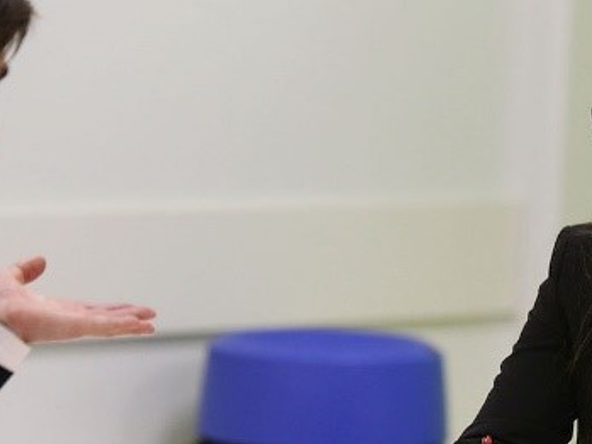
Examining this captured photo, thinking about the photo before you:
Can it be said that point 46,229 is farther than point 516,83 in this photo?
No

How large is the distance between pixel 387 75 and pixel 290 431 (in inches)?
58.1

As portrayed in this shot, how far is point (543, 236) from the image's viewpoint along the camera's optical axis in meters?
10.8

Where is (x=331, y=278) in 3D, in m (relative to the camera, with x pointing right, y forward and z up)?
(0.09, 9.89, -0.15)

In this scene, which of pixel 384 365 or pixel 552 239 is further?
pixel 552 239

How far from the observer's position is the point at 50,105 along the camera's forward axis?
8678 mm

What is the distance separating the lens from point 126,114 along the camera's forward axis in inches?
354

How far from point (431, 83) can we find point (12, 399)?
6.82 feet

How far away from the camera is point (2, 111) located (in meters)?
8.48

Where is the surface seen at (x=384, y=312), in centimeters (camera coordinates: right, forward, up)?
(24, 1017, -24)

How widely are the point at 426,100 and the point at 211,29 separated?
3.81 ft

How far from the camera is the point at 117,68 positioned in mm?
8944

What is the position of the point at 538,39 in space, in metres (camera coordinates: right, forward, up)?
(0.69, 10.81, 0.52)

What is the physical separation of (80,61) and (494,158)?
223 centimetres

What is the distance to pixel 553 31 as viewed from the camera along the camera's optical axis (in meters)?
10.8

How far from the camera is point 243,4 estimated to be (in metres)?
9.42

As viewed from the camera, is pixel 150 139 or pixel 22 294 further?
pixel 150 139

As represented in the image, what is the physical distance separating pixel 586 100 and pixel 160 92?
6.89 feet

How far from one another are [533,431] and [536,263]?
518 cm

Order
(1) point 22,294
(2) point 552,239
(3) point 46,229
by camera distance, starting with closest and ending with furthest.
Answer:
1. (1) point 22,294
2. (3) point 46,229
3. (2) point 552,239

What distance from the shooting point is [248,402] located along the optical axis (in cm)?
896

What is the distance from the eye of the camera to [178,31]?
9170 millimetres

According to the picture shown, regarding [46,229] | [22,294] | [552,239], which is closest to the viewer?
[22,294]
